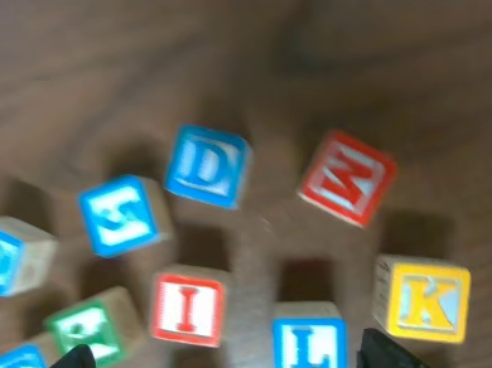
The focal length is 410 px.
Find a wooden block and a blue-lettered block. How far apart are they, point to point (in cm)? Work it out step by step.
Wooden block: pixel (420, 296), depth ≈ 16.7 cm
Blue-lettered block: pixel (205, 178), depth ≈ 17.9 cm
Gap in the image plane ≈ 10.2 cm
Depth gap = 17.9 - 16.7 = 1.2 cm
Distance = √(gap in the image plane² + depth gap²) = √(10.2² + 1.2²) = 10.3 cm
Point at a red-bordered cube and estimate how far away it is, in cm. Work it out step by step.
Position in the image: (351, 174)
Opposite edges: (314, 162), (382, 195)
Apparent size = √((382 - 314)² + (195 - 162)²) = 76 px
True size ≈ 3.1 cm
Depth = focal length · true size / apparent size = 410 · 3.1 / 76 = 16.7 cm
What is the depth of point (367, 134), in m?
0.198
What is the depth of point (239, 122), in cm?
20.7
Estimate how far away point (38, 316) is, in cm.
22.8
